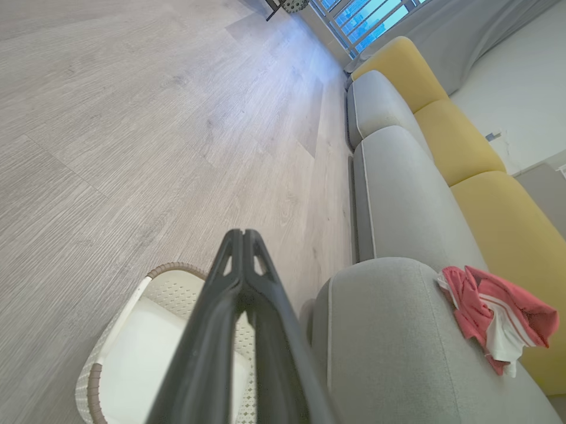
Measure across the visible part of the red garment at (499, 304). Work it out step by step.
Actual span ≈ 13.9 cm
Edge pixels: (464, 336), (519, 287)
Apparent span = √((519 - 464)² + (336 - 287)²) = 74 px
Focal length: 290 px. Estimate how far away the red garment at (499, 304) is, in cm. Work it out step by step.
Depth = focal length · actual span / apparent span = 290 · 13.9 / 74 = 54.5 cm
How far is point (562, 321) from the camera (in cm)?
95.7
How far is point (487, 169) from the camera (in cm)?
171.9
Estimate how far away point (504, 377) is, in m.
0.54
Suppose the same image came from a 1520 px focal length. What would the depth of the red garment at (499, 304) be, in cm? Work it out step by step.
Depth = focal length · actual span / apparent span = 1520 · 13.9 / 74 = 285.5 cm
